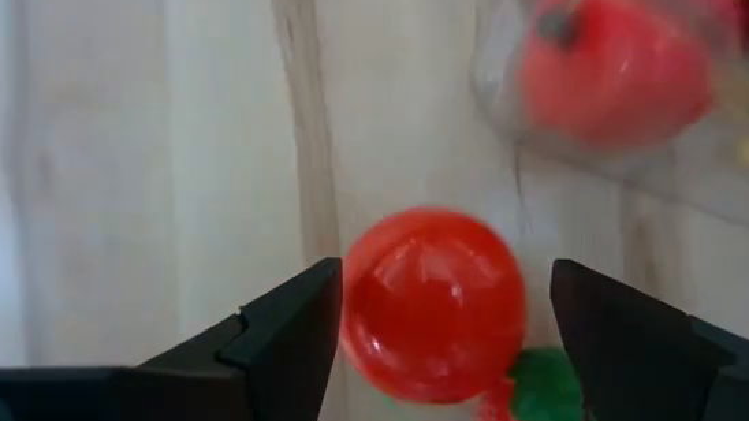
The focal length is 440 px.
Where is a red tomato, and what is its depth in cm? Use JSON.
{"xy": [433, 323], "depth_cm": 11.1}
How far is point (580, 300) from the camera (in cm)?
9.2
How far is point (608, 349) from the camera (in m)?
0.08
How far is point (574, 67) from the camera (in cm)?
11.0
